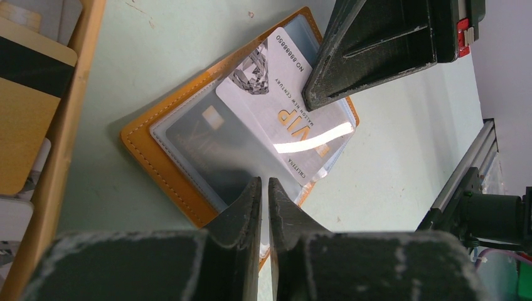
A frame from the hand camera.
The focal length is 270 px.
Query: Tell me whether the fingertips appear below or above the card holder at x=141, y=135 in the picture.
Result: below
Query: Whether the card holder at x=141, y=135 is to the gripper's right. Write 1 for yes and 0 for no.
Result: 0
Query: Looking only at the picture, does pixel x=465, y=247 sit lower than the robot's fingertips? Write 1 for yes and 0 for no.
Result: 1
